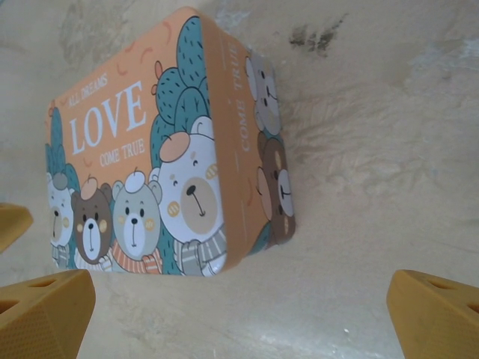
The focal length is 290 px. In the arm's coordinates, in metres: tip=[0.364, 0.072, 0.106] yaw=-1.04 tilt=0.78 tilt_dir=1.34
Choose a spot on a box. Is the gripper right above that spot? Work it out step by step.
Box: pixel (149, 142)
Spot straight below the gripper: (334, 246)
Error right in the image ≈ -0.070 m
Error up in the image ≈ 0.057 m
Image right, in the arm's axes = (cos(yaw), sin(yaw)) = (cos(-1.04), sin(-1.04)) = (0.506, -0.862)
Image up, in the arm's axes = (-sin(yaw), cos(yaw)) = (0.862, 0.506)
Move = error right × image right + error up × image up = -0.070 × (0.506, -0.862) + 0.057 × (0.862, 0.506) = (0.014, 0.089) m
Goal = tip + move = (0.364, 0.072) + (0.014, 0.089) = (0.378, 0.161) m
Length of the move = √(0.014² + 0.089²) = 0.090 m
Lined up (within 0.02 m)? 0.090 ≥ 0.02, so no
